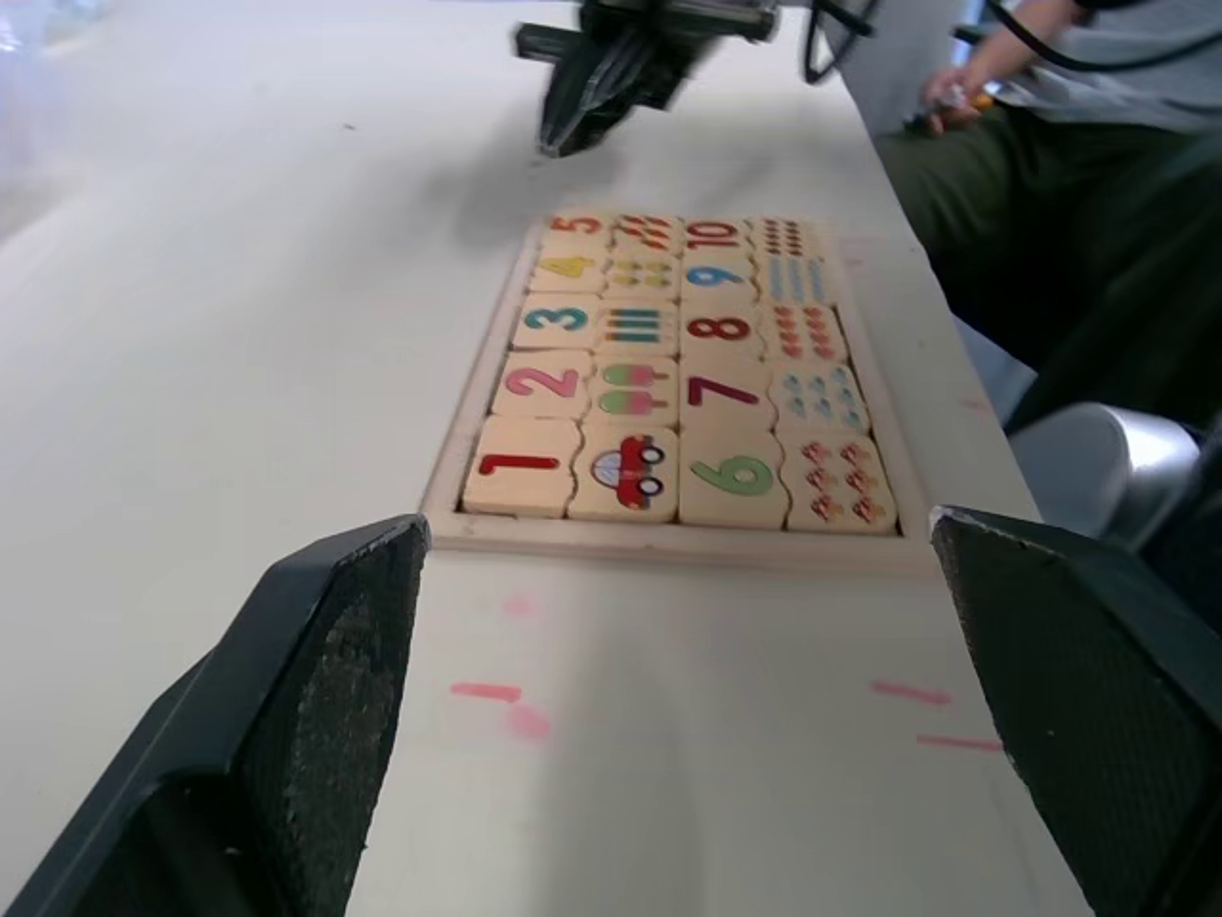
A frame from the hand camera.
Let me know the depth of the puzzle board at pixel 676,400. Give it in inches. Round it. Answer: Looks like 9 inches.
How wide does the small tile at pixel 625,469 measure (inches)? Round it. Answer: About 1 inch, judging by the image.
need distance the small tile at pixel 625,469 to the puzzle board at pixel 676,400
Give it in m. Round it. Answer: Straight line: 0.03 meters.
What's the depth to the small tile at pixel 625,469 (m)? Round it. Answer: About 0.21 meters from the camera.
